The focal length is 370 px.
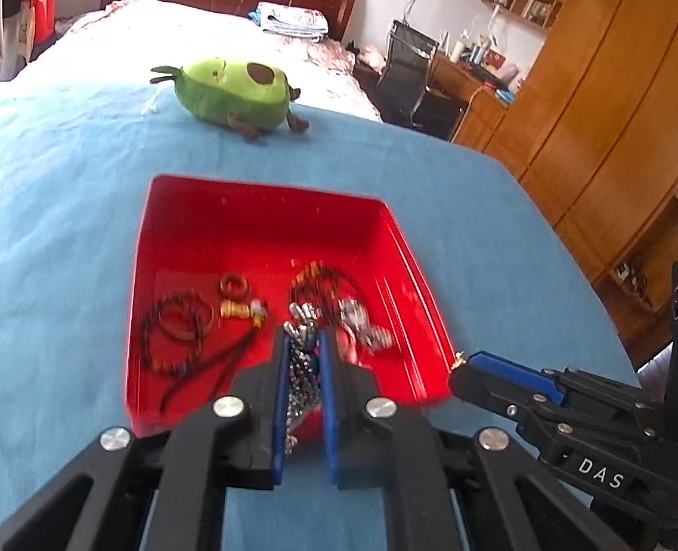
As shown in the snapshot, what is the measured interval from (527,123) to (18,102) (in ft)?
7.300

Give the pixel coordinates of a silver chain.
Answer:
(300, 383)

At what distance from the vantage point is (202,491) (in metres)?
0.056

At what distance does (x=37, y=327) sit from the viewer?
227mm

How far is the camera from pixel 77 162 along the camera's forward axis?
35.5 cm

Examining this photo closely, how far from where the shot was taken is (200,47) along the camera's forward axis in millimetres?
1504

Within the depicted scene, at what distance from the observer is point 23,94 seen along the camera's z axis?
1.307ft

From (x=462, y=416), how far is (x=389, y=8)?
298.6 cm

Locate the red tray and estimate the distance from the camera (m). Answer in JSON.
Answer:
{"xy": [255, 222], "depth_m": 0.380}

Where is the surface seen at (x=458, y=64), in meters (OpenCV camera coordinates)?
(0.949, -1.565, 2.339)

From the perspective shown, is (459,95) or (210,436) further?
(459,95)

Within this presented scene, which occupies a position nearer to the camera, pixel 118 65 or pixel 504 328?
pixel 504 328

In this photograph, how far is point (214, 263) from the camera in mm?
348

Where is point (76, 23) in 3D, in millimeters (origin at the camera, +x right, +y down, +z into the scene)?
(-1489, -1445, 1320)

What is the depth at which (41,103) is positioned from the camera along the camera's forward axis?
1.310 feet

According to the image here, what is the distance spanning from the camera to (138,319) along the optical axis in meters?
0.242

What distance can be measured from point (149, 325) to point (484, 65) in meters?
3.252

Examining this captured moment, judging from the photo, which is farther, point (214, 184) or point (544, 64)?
point (544, 64)

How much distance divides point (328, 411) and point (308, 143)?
0.534 metres
